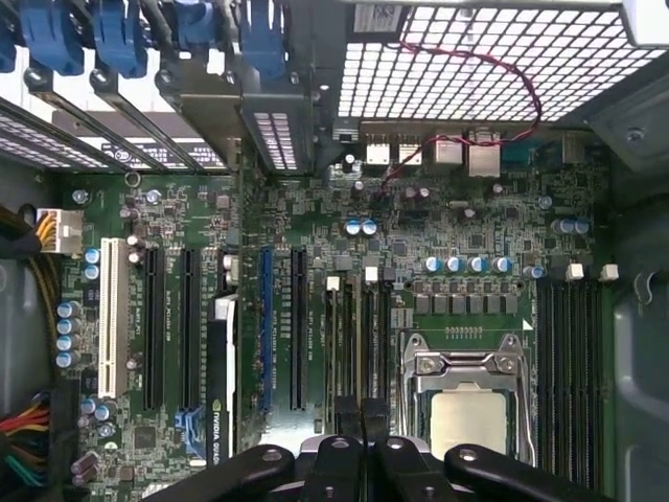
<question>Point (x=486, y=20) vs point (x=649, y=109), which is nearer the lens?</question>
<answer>Point (x=486, y=20)</answer>
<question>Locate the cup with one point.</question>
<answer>I can't find the cup in this picture.</answer>
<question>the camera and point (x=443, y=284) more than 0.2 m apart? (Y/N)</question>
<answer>Y</answer>
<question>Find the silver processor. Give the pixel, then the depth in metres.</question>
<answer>(x=467, y=418), 0.232 m</answer>
